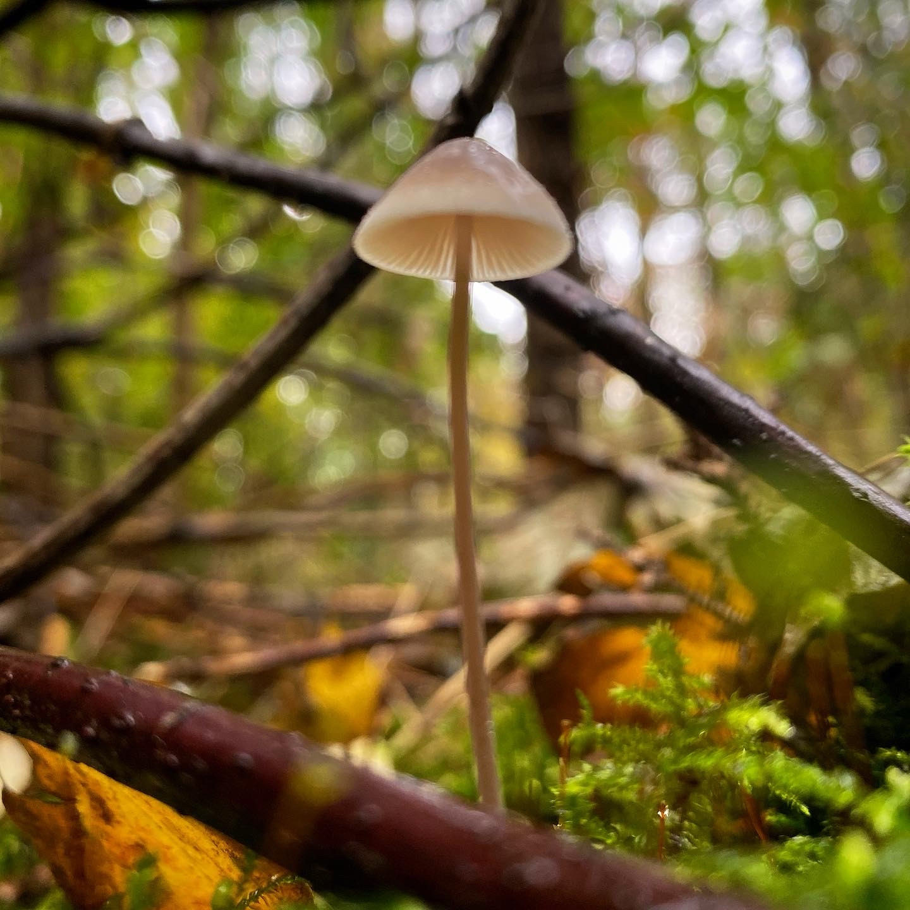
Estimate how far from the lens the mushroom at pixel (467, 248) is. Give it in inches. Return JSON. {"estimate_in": 4.6}
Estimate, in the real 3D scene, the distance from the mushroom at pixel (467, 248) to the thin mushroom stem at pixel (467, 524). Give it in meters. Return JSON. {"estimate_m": 0.031}
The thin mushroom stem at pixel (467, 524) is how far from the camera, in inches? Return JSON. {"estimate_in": 4.3}
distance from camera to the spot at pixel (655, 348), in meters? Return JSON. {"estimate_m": 0.114}
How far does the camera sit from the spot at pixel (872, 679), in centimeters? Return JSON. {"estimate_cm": 11.5}
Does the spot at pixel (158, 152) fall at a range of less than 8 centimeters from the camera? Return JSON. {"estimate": false}
